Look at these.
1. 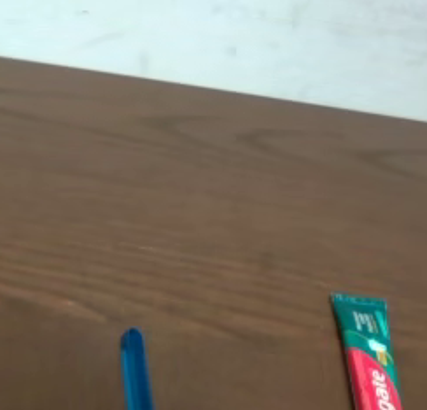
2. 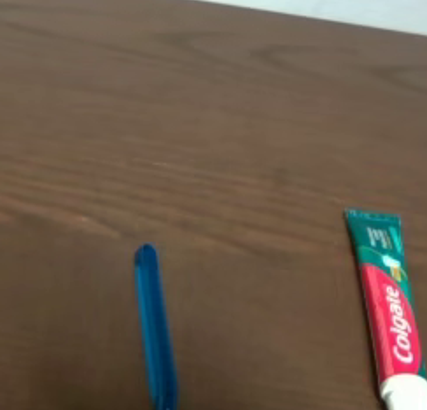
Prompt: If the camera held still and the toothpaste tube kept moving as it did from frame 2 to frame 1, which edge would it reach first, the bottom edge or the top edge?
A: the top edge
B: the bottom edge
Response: B

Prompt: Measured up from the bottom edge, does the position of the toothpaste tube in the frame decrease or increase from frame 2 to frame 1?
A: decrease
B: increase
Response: A

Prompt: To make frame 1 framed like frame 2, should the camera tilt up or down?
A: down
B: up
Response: A

